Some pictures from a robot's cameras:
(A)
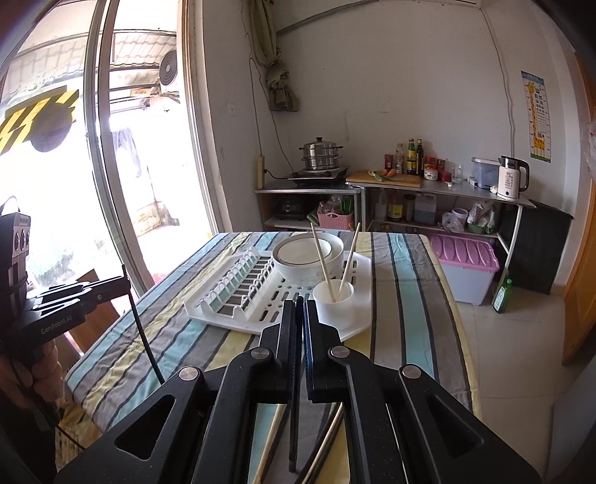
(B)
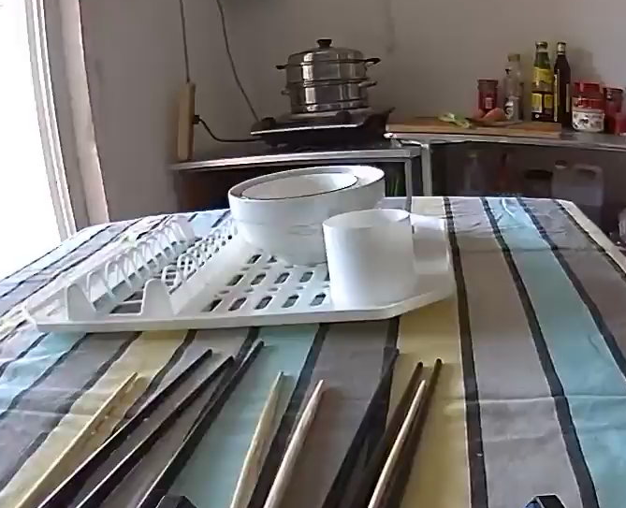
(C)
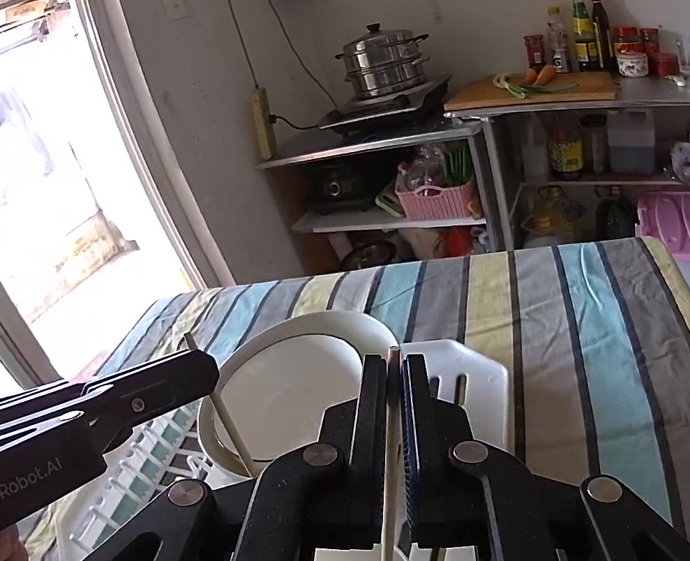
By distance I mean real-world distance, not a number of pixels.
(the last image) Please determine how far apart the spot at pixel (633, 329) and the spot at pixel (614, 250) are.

Around 128 millimeters.

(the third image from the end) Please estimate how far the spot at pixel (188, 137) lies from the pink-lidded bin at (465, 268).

Around 1872 millimeters.

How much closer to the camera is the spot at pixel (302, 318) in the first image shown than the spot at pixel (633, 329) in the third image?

194 millimeters.

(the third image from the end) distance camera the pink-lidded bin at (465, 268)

Around 1081 millimeters.

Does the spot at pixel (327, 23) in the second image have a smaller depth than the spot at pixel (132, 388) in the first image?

No.

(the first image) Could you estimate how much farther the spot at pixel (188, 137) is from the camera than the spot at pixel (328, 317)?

Around 860 millimeters.

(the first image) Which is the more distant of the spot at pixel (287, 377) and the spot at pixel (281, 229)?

The spot at pixel (281, 229).

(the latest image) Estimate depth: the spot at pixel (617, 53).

Around 965 millimeters.

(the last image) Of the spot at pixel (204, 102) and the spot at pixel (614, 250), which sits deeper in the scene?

The spot at pixel (204, 102).

